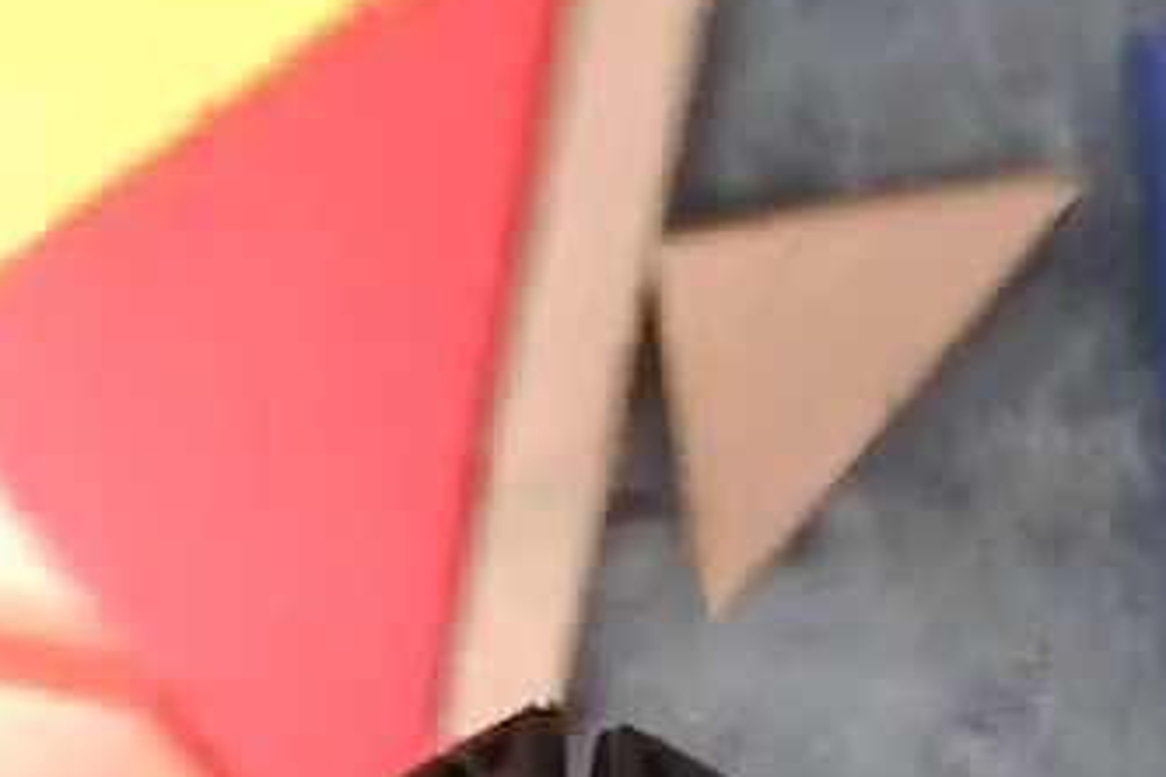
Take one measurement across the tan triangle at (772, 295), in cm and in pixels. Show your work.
Physical size ≈ 2.3 cm
Edge pixels: (695, 229), (902, 407)
Apparent size = √((902 − 695)² + (407 − 229)²) = 273 px
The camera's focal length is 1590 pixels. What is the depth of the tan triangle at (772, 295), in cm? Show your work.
Depth = focal length × physical size / apparent size = 1590 × 2.3 / 273 = 13.4 cm
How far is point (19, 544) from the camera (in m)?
0.15
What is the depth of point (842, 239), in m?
0.13
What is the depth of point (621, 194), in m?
0.13
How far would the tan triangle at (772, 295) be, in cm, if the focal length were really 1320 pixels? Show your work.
Depth = focal length × physical size / apparent size = 1320 × 2.3 / 273 = 11.1 cm
